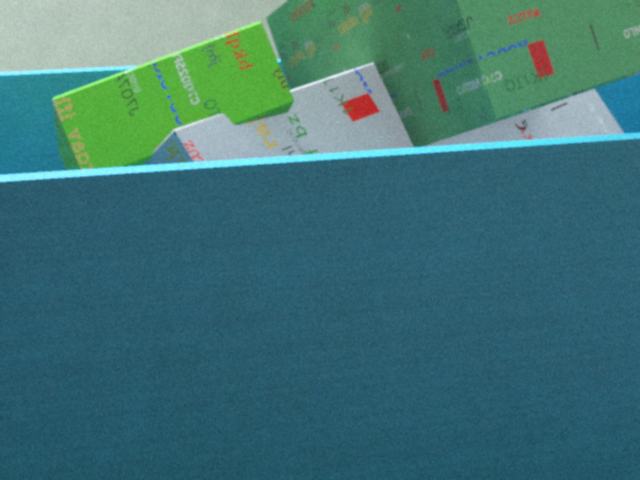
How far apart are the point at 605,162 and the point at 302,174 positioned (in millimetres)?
87

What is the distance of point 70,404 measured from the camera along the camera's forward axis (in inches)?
15.34

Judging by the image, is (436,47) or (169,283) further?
(436,47)

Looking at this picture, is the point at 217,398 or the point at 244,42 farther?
the point at 244,42

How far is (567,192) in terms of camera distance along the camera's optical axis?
42.0 cm

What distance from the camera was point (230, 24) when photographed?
384.6 centimetres

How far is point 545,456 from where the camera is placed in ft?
1.424

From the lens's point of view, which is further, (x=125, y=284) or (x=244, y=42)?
(x=244, y=42)

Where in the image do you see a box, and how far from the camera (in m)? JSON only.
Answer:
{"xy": [170, 99], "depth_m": 0.484}

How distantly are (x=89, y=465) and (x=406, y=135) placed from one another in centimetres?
18.8

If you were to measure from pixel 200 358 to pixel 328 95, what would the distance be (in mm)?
148

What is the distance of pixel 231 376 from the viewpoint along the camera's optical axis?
0.401m

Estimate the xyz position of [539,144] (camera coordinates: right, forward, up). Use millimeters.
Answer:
(59, 415, 26)

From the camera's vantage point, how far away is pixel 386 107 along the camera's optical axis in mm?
531

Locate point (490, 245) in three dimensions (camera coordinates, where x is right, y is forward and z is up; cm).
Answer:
(4.6, 41.6, -0.1)

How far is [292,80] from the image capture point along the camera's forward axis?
63.1 centimetres

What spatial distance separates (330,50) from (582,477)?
208 millimetres

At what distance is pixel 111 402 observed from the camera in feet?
1.289
